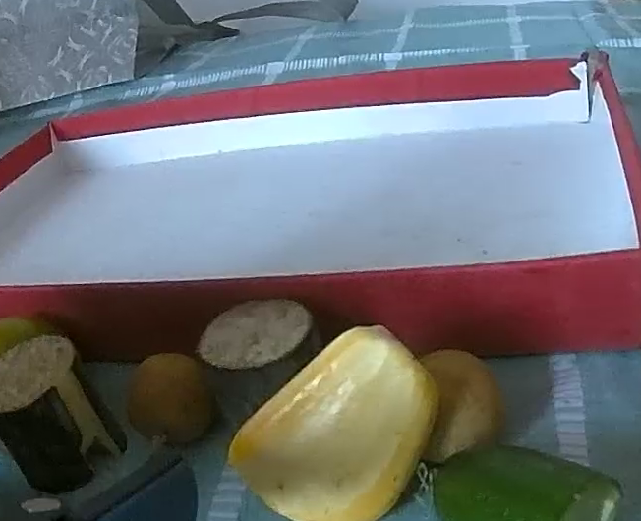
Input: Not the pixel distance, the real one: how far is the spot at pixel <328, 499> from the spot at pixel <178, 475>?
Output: Approximately 5.5 cm.
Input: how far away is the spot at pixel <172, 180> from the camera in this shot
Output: It's about 38.3 cm away.
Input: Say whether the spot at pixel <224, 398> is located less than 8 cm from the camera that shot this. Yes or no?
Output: no
